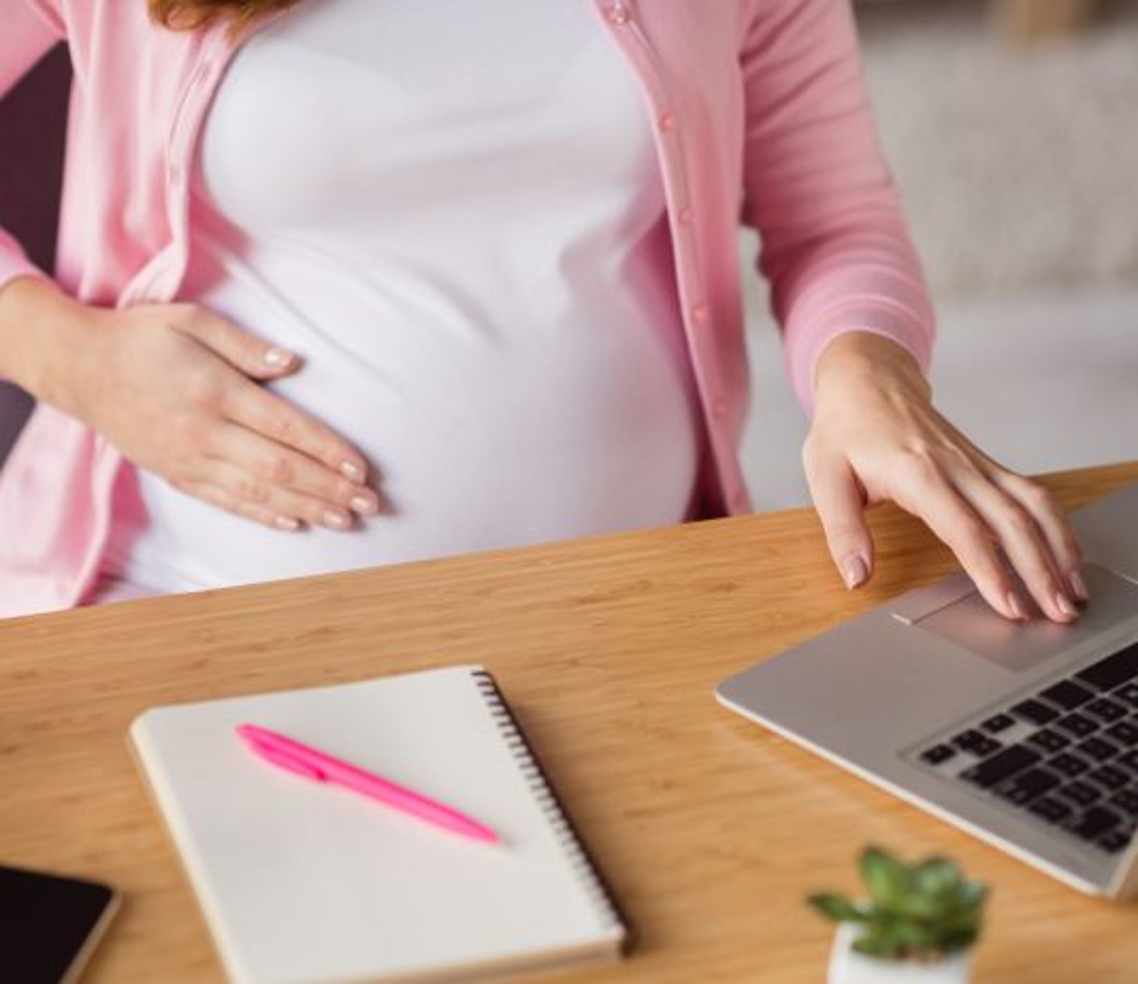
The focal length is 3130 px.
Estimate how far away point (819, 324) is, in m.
2.024
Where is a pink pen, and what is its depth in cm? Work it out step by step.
Location: (356, 780)
Edge pixels: (237, 731), (497, 838)
Size in the image = sqrt((497 - 237)^2 + (838 - 731)^2) = 281 px
Physical size ≈ 13.6 cm
Distance = focal length * physical size / size in the image = 3130 * 13.6 / 281 = 151.5 cm
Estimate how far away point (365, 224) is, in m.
1.971
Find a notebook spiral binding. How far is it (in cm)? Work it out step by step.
Location: (550, 804)
Edge pixels: (478, 669), (619, 927)
Size in the image = sqrt((619 - 478)^2 + (927 - 669)^2) = 294 px
Physical size ≈ 13.9 cm
Distance = focal length * physical size / size in the image = 3130 * 13.9 / 294 = 148.0 cm
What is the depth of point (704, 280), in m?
2.086
